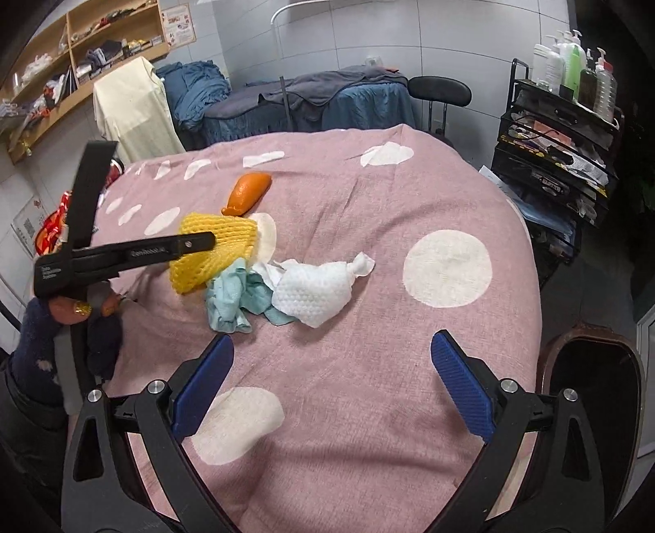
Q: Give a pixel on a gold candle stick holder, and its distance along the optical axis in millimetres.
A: I don't see a gold candle stick holder.
Q: Tell me the distance between the camera and pixel (x=456, y=242). In millimetres, please. Roughly is fine.
A: Around 179 mm
Q: Could you estimate how far the crumpled teal tissue at (x=233, y=295) is from the camera? In millimetres, please. Roughly is fine.
A: Around 193 mm
Q: Does the photo show a white wipe?
A: Yep
Q: Estimate the extra distance from the camera to pixel (x=513, y=185) compared with pixel (x=372, y=281). In millimetres, please. Roughly is fine.
A: Around 401 mm
